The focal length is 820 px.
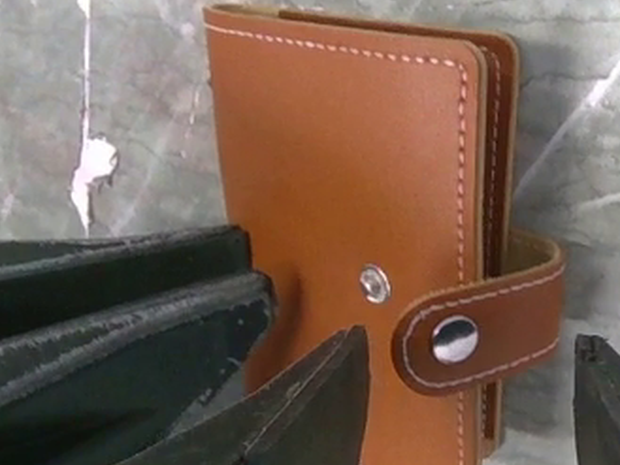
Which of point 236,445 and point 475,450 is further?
point 475,450

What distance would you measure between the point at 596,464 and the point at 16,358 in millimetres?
115

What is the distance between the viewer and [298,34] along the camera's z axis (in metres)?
0.167

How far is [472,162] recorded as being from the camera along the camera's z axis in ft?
0.482

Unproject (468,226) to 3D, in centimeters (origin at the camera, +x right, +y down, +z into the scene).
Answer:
(3.0, -0.1, 15.2)

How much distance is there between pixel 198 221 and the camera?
0.232 metres

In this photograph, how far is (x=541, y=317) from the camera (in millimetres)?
155

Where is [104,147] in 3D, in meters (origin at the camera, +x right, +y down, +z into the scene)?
(-0.054, -0.023, 0.243)

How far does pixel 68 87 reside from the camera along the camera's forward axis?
24.3cm

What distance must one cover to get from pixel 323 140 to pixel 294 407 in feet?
0.259

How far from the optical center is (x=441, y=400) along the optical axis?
0.168m

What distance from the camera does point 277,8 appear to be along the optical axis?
188mm

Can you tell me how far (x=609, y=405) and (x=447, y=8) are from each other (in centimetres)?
9.9

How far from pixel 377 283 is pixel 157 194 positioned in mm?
86

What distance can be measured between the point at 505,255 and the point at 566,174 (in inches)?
0.84

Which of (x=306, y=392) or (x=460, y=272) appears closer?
(x=306, y=392)

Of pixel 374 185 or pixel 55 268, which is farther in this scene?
pixel 55 268

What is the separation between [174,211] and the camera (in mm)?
237

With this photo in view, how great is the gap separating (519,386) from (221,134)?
9.1 centimetres

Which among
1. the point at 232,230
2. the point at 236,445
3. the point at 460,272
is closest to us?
the point at 236,445

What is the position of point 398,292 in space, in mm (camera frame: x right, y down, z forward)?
(19, 13, 171)

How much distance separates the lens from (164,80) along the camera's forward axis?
8.71 inches

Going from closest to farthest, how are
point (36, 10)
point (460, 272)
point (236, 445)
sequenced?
point (236, 445) → point (460, 272) → point (36, 10)
